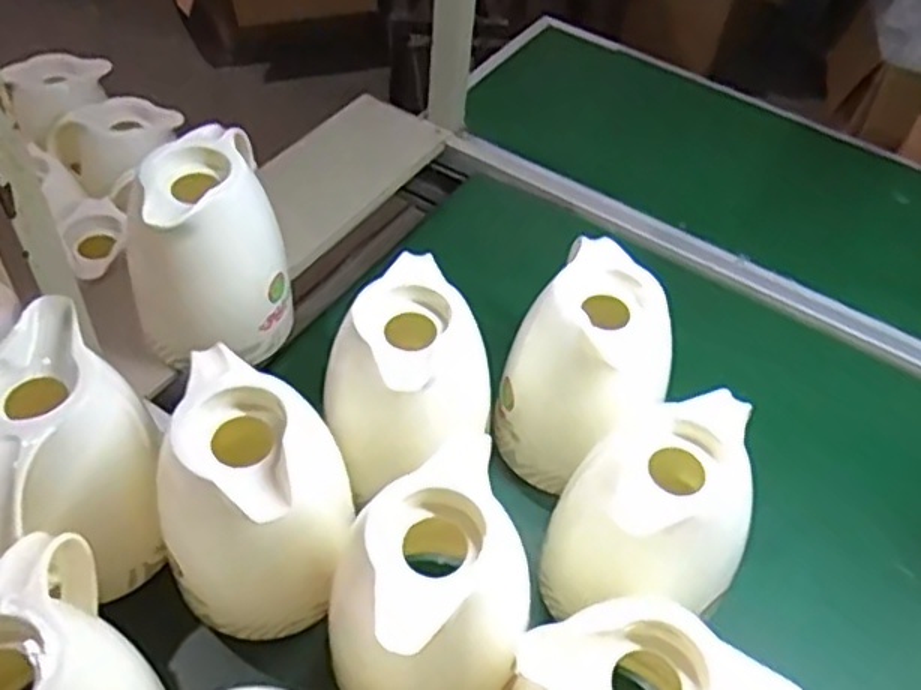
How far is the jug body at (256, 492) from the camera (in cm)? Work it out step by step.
Edges: (225, 345), (225, 635)
Physical size ≈ 21.4 cm
Size in pixels = 635 − 345 = 290 px
Focal length ≈ 860 px
Distance = focal length × physical size / size in pixels = 860 × 21.4 / 290 = 63.5 cm
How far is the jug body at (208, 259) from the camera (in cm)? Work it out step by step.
Edges: (205, 125), (253, 365)
Physical size ≈ 22.7 cm
Size in pixels = √((253 − 205)² + (365 − 125)²) = 245 px
Distance = focal length × physical size / size in pixels = 860 × 22.7 / 245 = 79.7 cm
